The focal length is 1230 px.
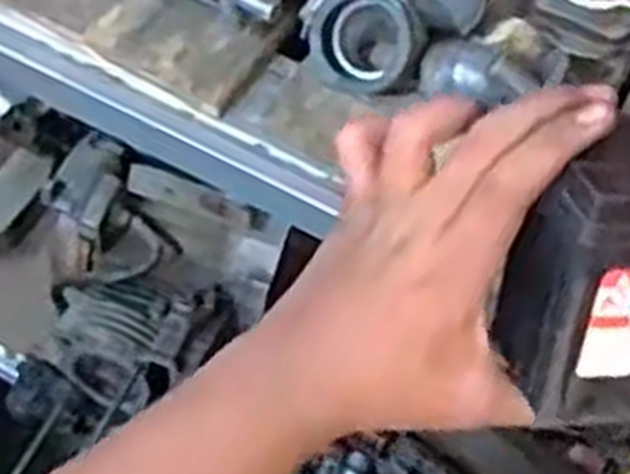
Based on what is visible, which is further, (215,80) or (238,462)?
(215,80)

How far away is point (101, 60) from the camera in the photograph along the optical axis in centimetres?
65.4

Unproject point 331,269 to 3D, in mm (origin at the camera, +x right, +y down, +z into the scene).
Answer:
(7, 13, 504)

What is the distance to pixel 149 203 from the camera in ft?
3.331

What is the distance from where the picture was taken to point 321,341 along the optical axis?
48.5 centimetres

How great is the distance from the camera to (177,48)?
64.8 centimetres

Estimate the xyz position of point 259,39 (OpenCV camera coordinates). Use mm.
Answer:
(-28, -103, 647)

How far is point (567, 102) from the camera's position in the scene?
451mm

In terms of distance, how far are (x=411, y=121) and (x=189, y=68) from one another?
197mm

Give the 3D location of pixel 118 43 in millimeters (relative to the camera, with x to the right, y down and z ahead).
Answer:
(-100, -99, 650)

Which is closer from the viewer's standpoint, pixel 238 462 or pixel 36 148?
pixel 238 462

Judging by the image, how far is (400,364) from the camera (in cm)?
48.0

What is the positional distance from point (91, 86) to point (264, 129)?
0.099m

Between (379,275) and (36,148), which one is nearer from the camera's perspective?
(379,275)

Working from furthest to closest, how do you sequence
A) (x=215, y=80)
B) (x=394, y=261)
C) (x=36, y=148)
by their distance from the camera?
(x=36, y=148) → (x=215, y=80) → (x=394, y=261)

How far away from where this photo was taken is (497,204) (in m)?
0.458

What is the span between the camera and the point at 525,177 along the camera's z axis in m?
0.453

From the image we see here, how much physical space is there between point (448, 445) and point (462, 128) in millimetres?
734

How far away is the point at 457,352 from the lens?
48.3 centimetres

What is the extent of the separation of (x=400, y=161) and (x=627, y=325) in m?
0.109

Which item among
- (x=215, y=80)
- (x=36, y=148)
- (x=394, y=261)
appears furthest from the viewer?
(x=36, y=148)

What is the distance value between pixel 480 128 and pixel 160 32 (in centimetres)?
24.7

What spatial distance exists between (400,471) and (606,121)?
687 millimetres
